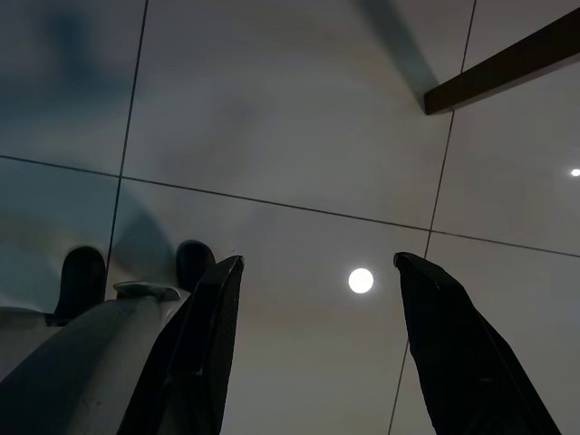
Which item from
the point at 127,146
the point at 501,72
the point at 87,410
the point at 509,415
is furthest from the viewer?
the point at 127,146

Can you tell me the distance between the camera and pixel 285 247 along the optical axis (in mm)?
687

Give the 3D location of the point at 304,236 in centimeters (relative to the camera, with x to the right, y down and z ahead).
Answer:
(2.5, 4.9, 69.1)

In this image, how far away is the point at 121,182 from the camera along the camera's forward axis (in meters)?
0.64

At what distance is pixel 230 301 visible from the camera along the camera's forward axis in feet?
0.31

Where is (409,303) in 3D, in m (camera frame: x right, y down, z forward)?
(0.034, 0.026, 0.105)

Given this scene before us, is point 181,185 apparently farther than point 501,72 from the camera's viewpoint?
Yes

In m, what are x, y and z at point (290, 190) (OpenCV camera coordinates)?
(-0.001, -0.036, 0.668)

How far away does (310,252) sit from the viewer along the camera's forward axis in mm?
695

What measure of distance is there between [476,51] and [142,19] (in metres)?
0.60

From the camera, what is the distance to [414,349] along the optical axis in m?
0.10

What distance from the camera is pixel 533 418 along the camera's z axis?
0.06 m

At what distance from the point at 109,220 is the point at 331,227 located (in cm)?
39.7

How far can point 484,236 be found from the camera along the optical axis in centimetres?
73.6

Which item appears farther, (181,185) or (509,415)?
(181,185)

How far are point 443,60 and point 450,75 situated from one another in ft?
0.10

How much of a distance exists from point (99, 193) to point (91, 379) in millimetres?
525

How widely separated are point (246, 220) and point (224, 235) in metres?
0.05

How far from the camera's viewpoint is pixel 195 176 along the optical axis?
25.35 inches

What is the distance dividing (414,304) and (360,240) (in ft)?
2.02

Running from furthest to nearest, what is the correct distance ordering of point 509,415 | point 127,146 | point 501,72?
point 127,146, point 501,72, point 509,415

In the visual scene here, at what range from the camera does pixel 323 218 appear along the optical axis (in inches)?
27.19

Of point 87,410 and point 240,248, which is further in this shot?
point 240,248
